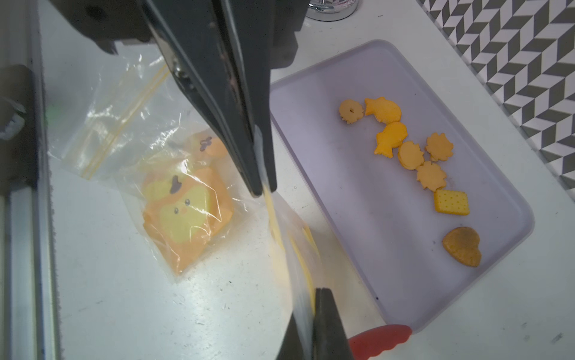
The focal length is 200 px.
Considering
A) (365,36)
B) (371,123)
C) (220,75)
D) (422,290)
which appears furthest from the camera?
(365,36)

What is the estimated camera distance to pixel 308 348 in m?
0.063

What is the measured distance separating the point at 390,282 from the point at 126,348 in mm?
315

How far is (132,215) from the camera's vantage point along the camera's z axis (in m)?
0.263

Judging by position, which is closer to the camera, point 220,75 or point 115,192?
point 220,75

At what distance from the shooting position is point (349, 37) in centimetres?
40.0

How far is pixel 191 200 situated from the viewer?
259 mm

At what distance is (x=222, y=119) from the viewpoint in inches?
3.23

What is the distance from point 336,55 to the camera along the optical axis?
1.206ft

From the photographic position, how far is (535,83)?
32.7 centimetres

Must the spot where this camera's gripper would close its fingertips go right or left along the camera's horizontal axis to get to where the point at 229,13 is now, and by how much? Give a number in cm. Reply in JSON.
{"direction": "left", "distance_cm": 2.9}

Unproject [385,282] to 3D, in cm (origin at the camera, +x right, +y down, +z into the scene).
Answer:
(11.5, 11.6, 25.8)

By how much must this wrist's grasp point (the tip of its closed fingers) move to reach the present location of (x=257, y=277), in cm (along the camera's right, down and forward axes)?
(-5.3, 5.6, 15.6)

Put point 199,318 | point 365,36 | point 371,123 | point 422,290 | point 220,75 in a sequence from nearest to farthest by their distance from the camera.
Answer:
point 220,75 < point 199,318 < point 422,290 < point 371,123 < point 365,36

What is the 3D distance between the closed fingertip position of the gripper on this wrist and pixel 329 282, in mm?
176

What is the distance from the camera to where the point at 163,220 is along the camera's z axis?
25.3 cm

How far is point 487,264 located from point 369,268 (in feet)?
0.536

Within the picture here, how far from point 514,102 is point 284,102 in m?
0.402

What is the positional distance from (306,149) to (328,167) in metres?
0.042

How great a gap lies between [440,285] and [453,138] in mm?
216

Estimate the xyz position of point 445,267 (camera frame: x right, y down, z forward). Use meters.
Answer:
(0.198, 0.101, 0.269)

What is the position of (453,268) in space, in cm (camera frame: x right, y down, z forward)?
(20.9, 10.3, 26.9)

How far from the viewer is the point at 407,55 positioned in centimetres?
39.4

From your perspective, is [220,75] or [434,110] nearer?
[220,75]

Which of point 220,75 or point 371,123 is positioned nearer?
point 220,75

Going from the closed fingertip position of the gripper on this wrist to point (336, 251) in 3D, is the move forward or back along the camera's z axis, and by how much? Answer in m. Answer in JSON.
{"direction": "forward", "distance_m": 0.173}

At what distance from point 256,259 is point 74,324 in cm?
20.9
